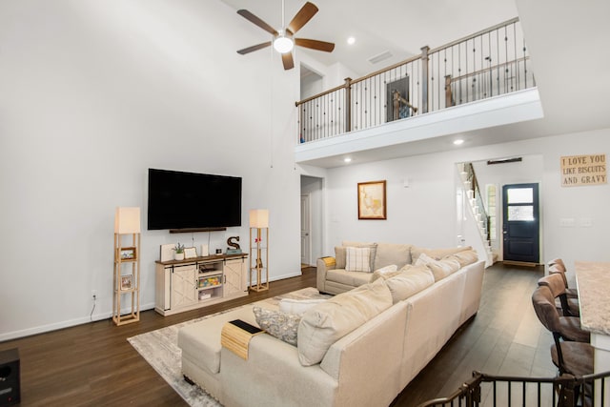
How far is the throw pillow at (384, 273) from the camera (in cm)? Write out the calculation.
Endpoints: (371, 277), (398, 268)
Actual size ≈ 29.0 cm
Size in pixels = √((398 − 371)² + (277 − 268)²) = 28 px
Focal length ≈ 290 px
Distance from the camera = focal length × actual size / size in pixels = 290 × 29.0 / 28 = 300.4 cm
